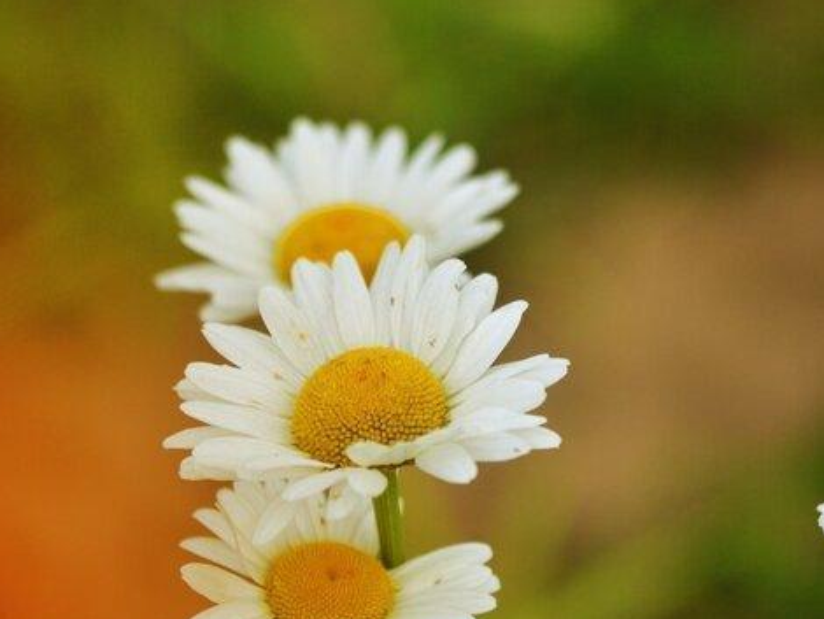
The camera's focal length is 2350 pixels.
<question>For this image, determine the depth of the daisy facing camera at (365, 383). Answer in cm. Number only.</question>
<answer>27.4</answer>
<question>How far apart, point to point, are the spot at pixel (255, 197) and the daisy facing camera at (365, 383)? Answer in cm. Number only.</question>
<answer>9.2</answer>
<question>Not the pixel distance, the real one: how far is the spot at pixel (302, 374) from the spot at pixel (330, 554)? Answer in cm. Number only.</question>
<answer>2.3</answer>
<question>Tell me the distance from the camera to the spot at pixel (302, 374). Answer in cm. Number only.</question>
<answer>28.2</answer>
<question>distance camera the spot at pixel (330, 554)
Answer in cm. Number only.</question>
<answer>27.3</answer>
<question>Which of these is closer to the viewer: the spot at pixel (518, 416) or the spot at pixel (255, 197)?</question>
<answer>spot at pixel (518, 416)</answer>
